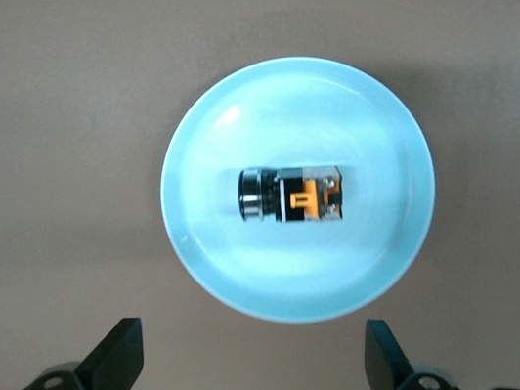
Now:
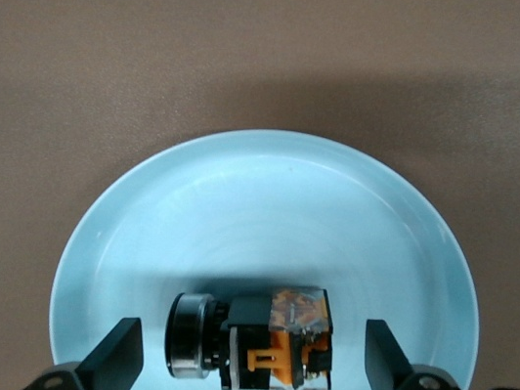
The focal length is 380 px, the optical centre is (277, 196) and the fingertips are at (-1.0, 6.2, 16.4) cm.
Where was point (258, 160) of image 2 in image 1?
[288, 81]
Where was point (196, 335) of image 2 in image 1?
[258, 190]
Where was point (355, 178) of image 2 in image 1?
[352, 89]
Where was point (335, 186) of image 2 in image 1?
[340, 96]
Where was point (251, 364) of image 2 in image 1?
[293, 203]
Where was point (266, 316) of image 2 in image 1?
[300, 174]
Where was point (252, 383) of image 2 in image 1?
[293, 216]
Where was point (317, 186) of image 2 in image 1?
[328, 96]
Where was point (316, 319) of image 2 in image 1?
[331, 174]
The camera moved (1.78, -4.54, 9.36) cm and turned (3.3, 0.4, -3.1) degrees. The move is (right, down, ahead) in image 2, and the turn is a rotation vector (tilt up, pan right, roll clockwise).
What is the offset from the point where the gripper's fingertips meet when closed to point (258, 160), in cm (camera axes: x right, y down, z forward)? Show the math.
Match in image 1: (288, 81)
Lens distortion: small
With the camera's turn undone = (288, 81) rotated by (-3.3, -0.4, 3.1) degrees = (291, 105)
Parallax in y = 105 - 160 = -55 px
Pixels from centre = 105 - 196 = -91 px
Depth = (focal length * move down - pixels from centre * move ahead) / parallax = (380 * (-4.54) - (-91) * 9.36) / (-55) = (-1725.2 - (-851.76)) / (-55) = -873.44 / (-55) = 15.9 cm
Right of the camera = (x - centre x) * depth / focal length = (258 - 277) * 15.9 / 380 = -0.8 cm
Down from the camera = (y - centre y) * depth / focal length = (160 - 196) * 15.9 / 380 = -1.5 cm
From the fingertips = (right, down, depth) - fingertips = (-0.8, -1.5, 15.9) - (-1.0, 6.2, 16.4) = (0.2, -7.7, -0.5) cm
Is that point where the fingertips would close? no
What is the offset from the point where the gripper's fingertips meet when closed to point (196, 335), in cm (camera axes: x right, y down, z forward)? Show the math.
Match in image 1: (258, 190)
Lens distortion: small
With the camera's turn undone = (258, 190) rotated by (-3.3, -0.4, 3.1) degrees = (255, 211)
Parallax in y = 211 - 335 = -124 px
Pixels from centre = 211 - 196 = 15 px
Depth = (focal length * move down - pixels from centre * move ahead) / parallax = (380 * (-4.54) - 15 * 9.36) / (-124) = (-1725.2 - 140.4) / (-124) = -1865.6 / (-124) = 15.0 cm
Right of the camera = (x - centre x) * depth / focal length = (196 - 277) * 15.0 / 380 = -3.2 cm
Down from the camera = (y - centre y) * depth / focal length = (335 - 196) * 15.0 / 380 = 5.5 cm
From the fingertips = (right, down, depth) - fingertips = (-3.2, 5.5, 15.0) - (-1.0, 6.2, 16.4) = (-2.2, -0.7, -1.4) cm
Is that point where the fingertips would close? maybe
